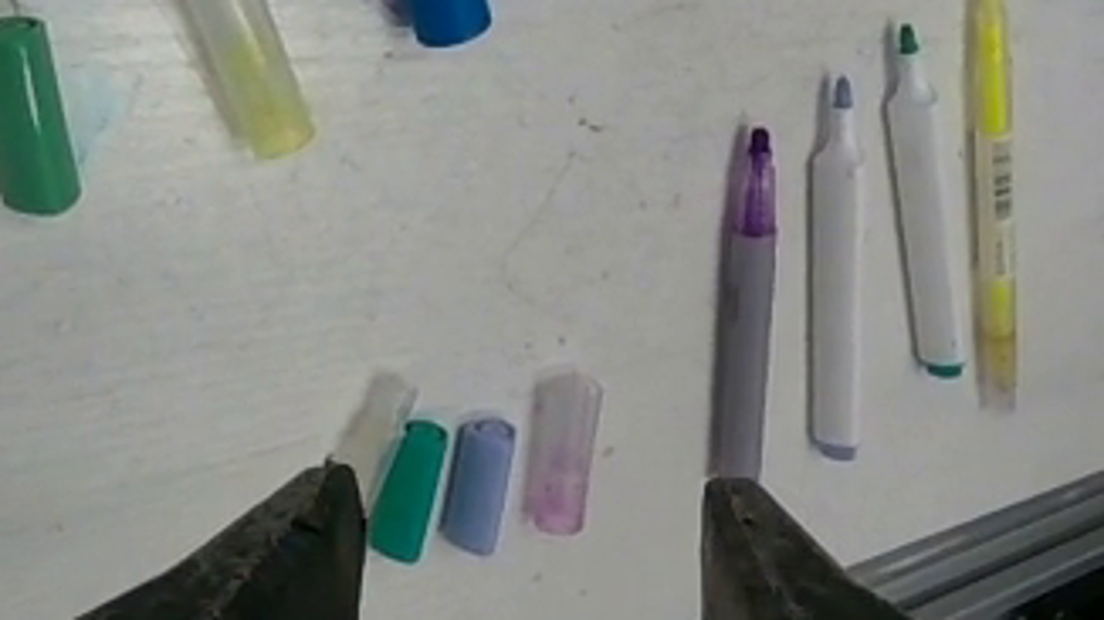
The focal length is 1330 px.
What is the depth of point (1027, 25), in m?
0.350
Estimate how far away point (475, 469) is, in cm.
30.3
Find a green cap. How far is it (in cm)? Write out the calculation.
Location: (414, 476)
Edges: (392, 555), (426, 421)
Span in pixels = √((426 − 392)² + (555 − 421)²) = 138 px
Physical span ≈ 3.2 cm
Depth = focal length × physical span / span in pixels = 1330 × 3.2 / 138 = 30.8 cm
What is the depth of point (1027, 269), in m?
0.399
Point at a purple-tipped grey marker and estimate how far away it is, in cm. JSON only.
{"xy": [753, 242], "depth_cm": 31.7}
